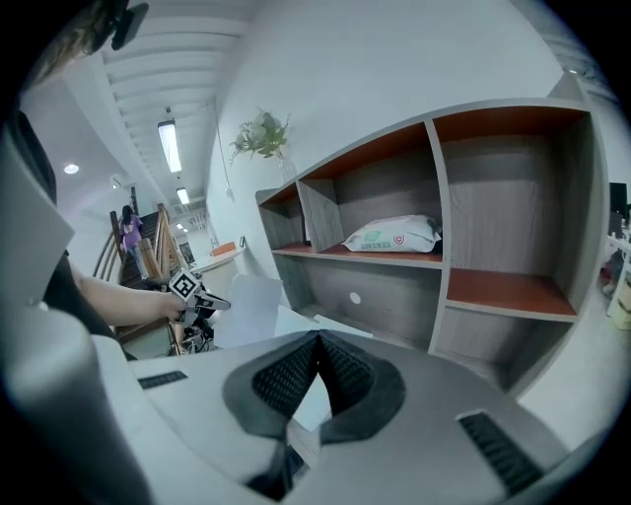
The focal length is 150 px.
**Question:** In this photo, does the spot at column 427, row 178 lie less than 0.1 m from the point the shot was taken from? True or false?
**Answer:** False.

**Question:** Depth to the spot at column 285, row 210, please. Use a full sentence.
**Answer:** The depth of the spot at column 285, row 210 is 0.677 m.

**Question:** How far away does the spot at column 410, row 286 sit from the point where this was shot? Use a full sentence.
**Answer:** From where the picture was taken, the spot at column 410, row 286 is about 0.366 m away.

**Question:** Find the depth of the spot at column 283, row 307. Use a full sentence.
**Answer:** The depth of the spot at column 283, row 307 is 0.775 m.

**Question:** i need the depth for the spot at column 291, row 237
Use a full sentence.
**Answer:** The distance from the camera to the spot at column 291, row 237 is 0.708 m.

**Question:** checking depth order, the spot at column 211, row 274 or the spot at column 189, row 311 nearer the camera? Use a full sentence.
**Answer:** The spot at column 211, row 274 and the spot at column 189, row 311 differ in depth, and the closer of them is the spot at column 189, row 311.

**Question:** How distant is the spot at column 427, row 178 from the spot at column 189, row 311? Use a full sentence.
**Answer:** A string stretched from the spot at column 189, row 311 to the spot at column 427, row 178 would measure 0.705 m.

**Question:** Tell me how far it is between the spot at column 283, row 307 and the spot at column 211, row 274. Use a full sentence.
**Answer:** A string stretched from the spot at column 283, row 307 to the spot at column 211, row 274 would measure 0.635 m.

